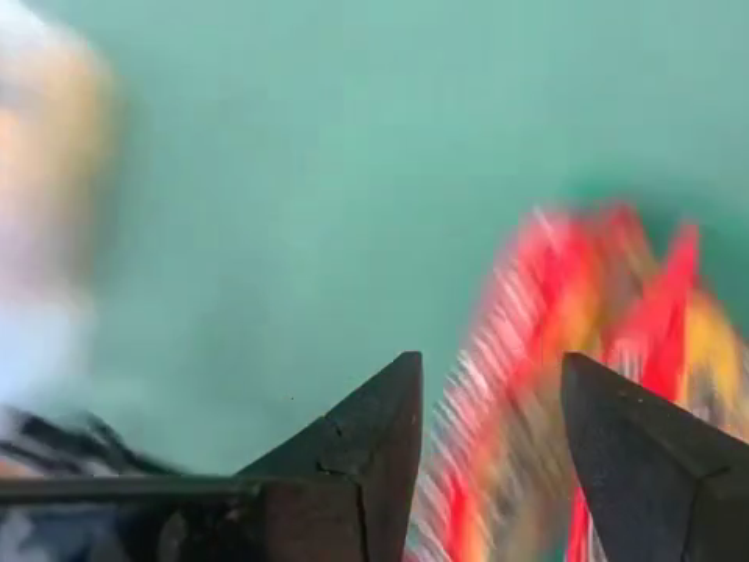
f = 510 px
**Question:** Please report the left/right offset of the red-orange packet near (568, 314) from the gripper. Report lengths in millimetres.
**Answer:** right: 38 millimetres

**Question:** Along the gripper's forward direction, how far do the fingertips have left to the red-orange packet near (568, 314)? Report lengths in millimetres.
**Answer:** 89 millimetres

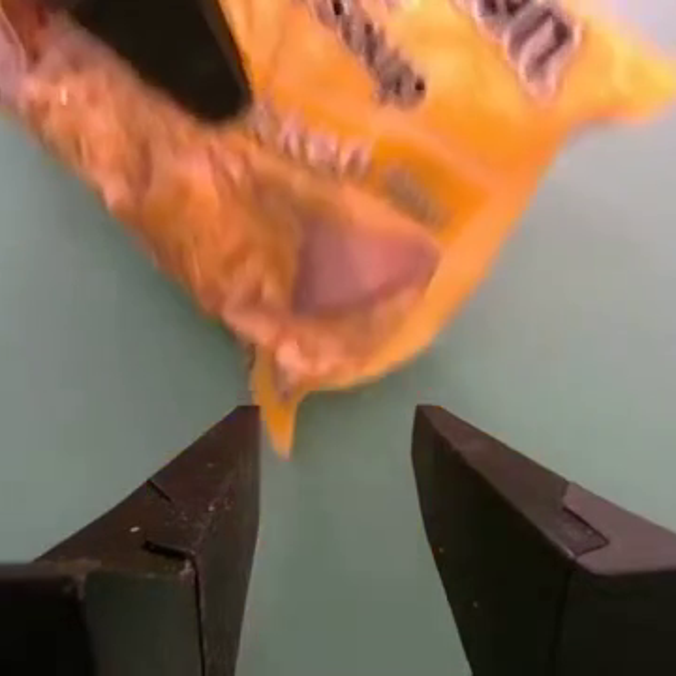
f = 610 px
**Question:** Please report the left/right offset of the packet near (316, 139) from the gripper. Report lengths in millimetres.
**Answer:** left: 6 millimetres

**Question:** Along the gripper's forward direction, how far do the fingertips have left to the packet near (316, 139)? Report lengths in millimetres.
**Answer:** 35 millimetres

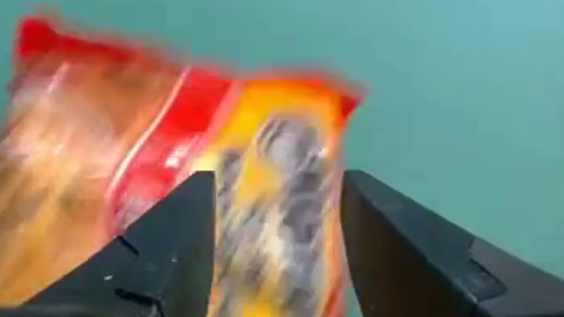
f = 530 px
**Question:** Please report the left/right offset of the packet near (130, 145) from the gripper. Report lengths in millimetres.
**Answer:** left: 43 millimetres

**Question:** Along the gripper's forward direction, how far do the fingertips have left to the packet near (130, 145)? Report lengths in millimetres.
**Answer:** 43 millimetres

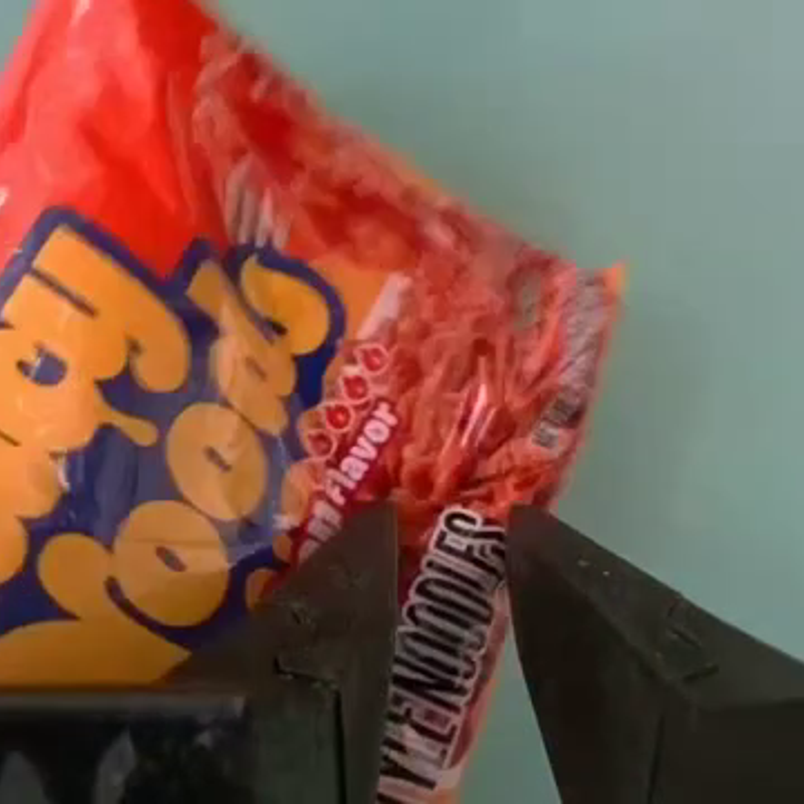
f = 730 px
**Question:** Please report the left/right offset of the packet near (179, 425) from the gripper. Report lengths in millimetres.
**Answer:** left: 37 millimetres

